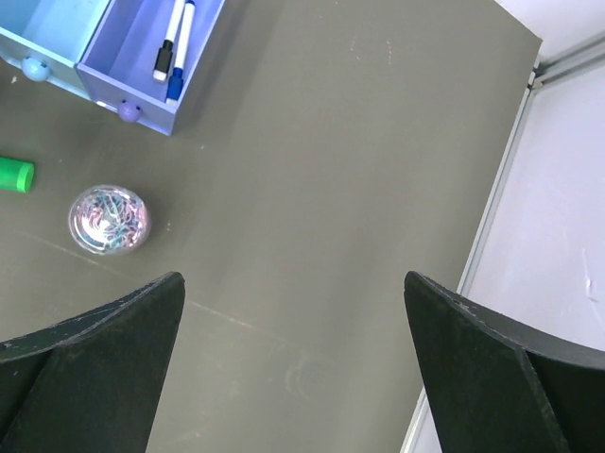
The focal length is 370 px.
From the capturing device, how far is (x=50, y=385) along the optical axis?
0.228 ft

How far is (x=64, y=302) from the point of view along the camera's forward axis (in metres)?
0.328

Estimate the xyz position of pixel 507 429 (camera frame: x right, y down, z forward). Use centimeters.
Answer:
(4.3, 4.2, 7.7)

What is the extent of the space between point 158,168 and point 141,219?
0.242 feet

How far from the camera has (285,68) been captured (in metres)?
0.404

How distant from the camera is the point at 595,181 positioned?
422 mm

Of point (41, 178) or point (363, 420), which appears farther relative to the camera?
point (363, 420)

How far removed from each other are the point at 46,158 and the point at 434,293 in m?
0.353

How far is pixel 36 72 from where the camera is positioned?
11.46 inches

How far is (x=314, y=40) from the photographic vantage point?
0.416m

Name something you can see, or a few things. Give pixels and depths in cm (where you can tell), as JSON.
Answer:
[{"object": "purple bin", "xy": [142, 72], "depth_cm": 35.2}, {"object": "clear tub", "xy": [109, 219]}, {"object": "white pens", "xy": [183, 41], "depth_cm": 35.5}]

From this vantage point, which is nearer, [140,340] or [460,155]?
[140,340]

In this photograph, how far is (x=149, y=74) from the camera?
1.163ft

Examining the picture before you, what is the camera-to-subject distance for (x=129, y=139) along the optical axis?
35.0 cm

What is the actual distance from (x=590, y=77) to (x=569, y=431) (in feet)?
1.958

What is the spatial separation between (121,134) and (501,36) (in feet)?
1.668

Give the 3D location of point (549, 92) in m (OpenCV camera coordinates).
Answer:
(0.367, -0.203, 0.543)

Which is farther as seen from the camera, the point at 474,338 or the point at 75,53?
the point at 75,53
